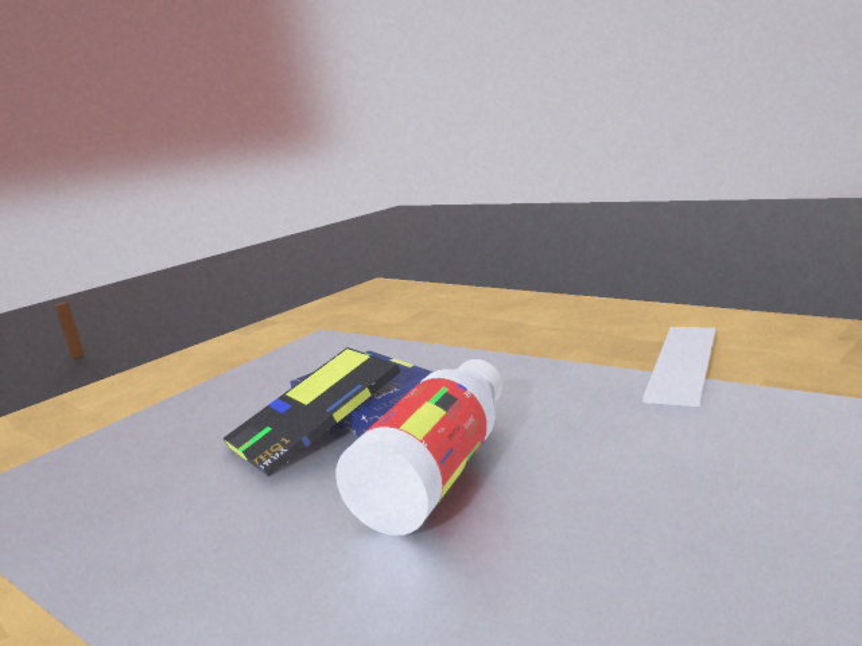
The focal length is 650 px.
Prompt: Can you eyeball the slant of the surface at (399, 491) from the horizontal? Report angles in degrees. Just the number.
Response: 90

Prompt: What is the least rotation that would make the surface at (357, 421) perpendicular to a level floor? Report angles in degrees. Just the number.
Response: 1

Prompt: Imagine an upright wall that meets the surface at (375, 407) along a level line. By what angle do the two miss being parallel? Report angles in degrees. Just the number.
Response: 90

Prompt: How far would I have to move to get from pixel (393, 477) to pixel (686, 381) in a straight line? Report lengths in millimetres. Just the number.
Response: 213

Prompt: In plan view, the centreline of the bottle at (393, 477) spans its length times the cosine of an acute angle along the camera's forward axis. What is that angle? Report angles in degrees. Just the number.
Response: 28

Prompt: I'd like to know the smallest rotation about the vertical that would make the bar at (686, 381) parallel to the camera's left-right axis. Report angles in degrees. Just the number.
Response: 64

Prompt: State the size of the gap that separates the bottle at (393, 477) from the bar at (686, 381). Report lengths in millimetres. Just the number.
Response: 86

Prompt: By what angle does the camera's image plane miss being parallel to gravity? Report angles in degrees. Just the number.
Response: 18

